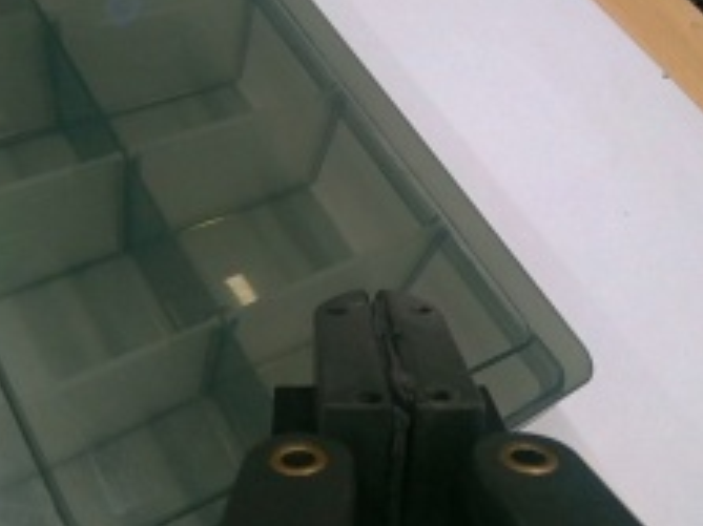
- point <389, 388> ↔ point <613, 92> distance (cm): 25
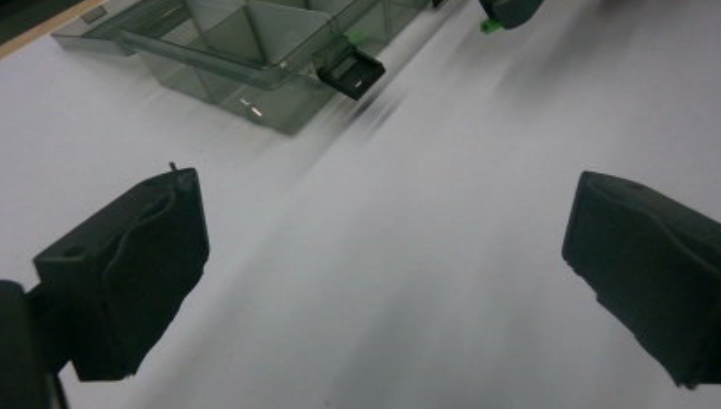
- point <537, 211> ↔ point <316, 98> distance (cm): 12
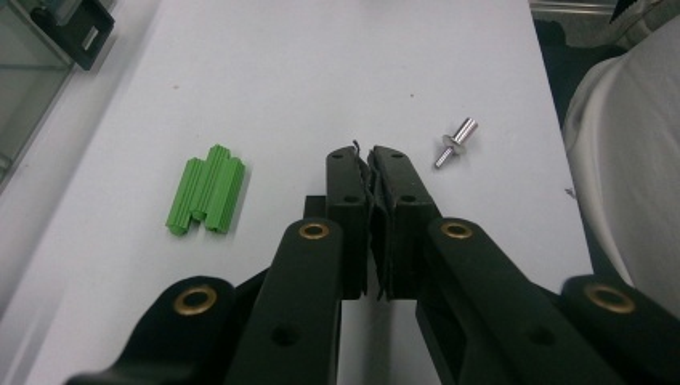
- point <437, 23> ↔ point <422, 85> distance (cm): 4
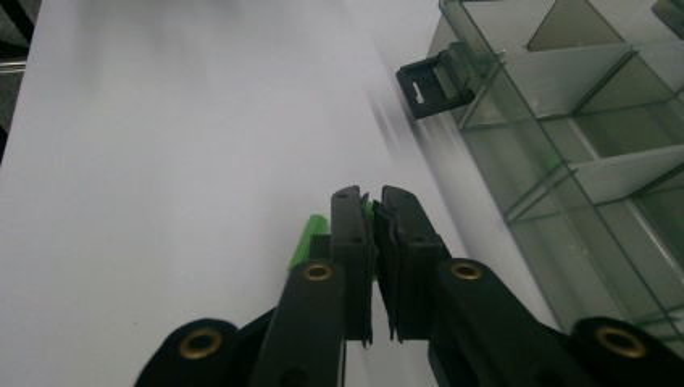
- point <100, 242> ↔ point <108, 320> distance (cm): 3
